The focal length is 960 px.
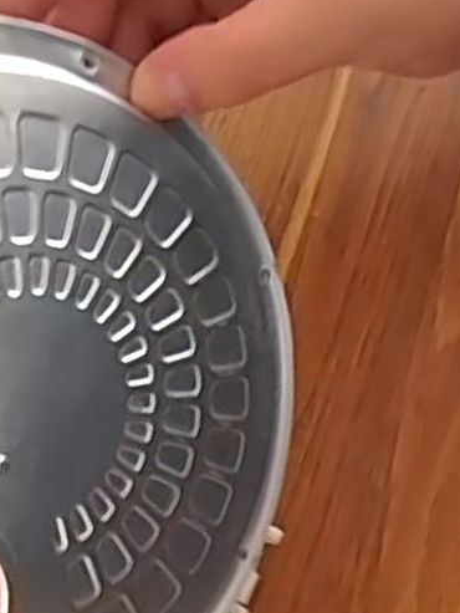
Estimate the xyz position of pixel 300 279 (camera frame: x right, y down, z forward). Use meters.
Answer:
(0.026, -0.010, 0.357)

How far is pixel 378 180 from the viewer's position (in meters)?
0.37

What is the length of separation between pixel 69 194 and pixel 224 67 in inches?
2.07

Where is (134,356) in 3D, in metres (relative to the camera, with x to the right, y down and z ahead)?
(-0.025, 0.013, 0.256)

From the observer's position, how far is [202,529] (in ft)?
0.89

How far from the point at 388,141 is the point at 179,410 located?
0.16 meters

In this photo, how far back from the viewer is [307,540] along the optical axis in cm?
32.2

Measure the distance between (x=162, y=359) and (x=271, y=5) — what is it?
98 mm

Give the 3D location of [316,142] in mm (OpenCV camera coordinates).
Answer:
(34, -65, 378)

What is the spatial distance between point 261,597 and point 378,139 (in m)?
0.18

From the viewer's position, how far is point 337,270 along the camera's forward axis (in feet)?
1.17

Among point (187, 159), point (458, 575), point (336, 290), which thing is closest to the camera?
point (187, 159)

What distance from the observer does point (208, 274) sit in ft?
0.90

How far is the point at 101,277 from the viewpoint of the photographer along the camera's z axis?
0.25 m

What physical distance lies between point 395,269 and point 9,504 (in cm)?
18.0

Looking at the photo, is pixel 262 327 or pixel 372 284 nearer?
pixel 262 327

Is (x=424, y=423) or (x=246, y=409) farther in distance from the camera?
(x=424, y=423)

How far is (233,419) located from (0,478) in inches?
2.96

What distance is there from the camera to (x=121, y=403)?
0.25 metres

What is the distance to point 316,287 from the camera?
1.160 ft

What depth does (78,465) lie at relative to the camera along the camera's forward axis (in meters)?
0.24

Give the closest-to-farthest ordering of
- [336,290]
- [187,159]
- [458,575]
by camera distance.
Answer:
[187,159], [458,575], [336,290]

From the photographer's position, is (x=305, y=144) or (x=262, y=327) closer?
(x=262, y=327)
